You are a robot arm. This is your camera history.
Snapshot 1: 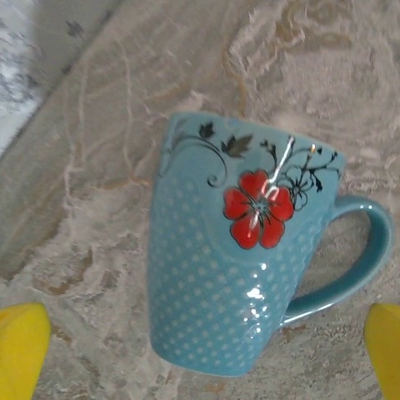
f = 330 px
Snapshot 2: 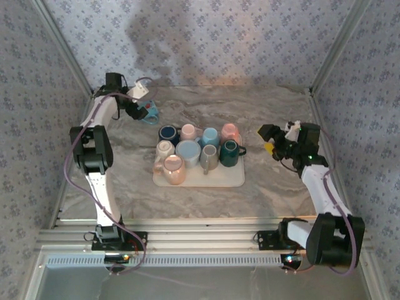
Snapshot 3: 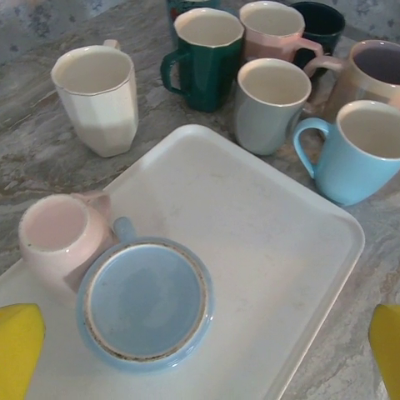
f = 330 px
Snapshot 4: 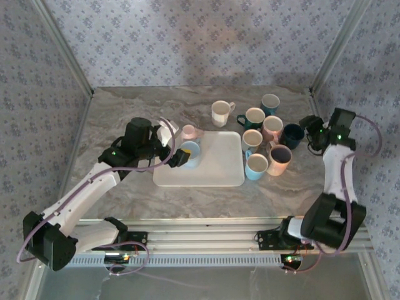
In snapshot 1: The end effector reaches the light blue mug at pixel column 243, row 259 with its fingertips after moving 0.014 m right, 0.000 m up and 0.030 m forward.
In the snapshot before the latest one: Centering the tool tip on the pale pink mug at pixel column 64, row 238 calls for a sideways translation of 0.106 m left.
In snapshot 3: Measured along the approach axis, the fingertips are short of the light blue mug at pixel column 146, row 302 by 0.115 m.
